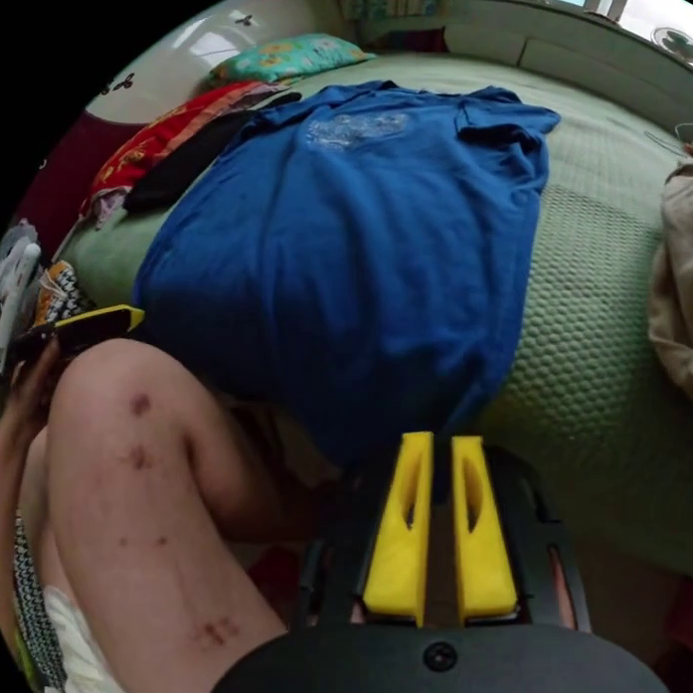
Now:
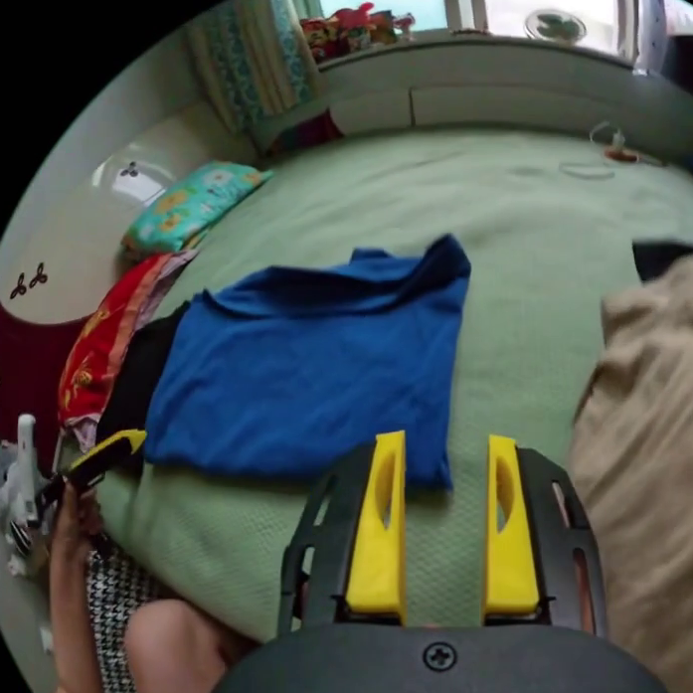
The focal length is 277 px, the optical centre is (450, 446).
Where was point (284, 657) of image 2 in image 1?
on the gripper
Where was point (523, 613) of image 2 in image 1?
on the gripper
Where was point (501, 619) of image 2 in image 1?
on the gripper
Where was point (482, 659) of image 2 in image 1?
on the gripper
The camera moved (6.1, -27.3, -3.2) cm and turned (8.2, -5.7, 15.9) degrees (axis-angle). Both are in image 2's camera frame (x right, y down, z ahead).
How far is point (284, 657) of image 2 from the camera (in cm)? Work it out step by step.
Same point in image 1: it moves with the camera, so can't triangulate
Estimated depth ≈ 4.1 cm
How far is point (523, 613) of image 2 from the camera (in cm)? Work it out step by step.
Same point in image 1: it moves with the camera, so can't triangulate
Estimated depth ≈ 6.1 cm
